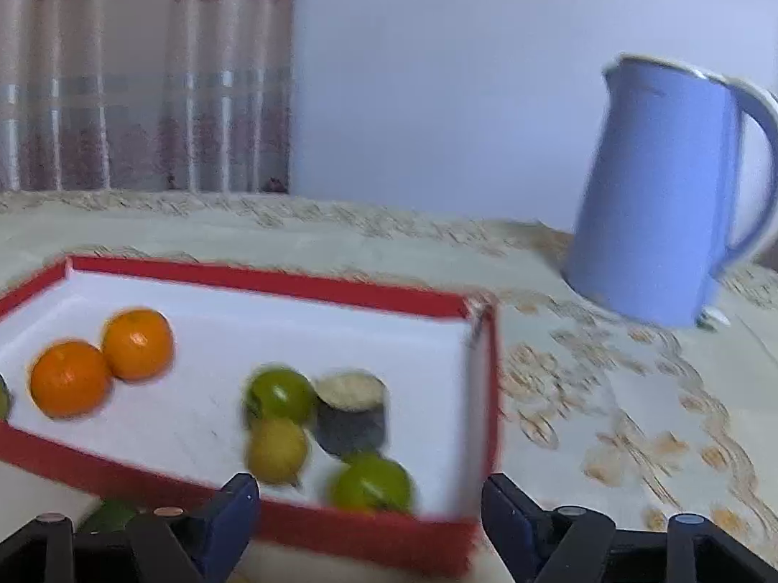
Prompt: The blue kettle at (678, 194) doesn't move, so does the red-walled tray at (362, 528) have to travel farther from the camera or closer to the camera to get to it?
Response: farther

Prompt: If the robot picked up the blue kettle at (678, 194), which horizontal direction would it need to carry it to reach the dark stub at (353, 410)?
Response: left

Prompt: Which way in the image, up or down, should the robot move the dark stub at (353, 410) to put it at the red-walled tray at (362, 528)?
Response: down

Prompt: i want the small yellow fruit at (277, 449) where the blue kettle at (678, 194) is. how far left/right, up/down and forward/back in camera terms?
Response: 29.5 cm to the right / 17.3 cm up / 16.0 cm forward

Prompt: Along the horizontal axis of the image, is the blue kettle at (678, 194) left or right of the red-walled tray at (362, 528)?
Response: right

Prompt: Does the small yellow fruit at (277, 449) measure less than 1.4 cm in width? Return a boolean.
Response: false

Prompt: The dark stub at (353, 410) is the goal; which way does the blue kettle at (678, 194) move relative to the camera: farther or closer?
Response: closer

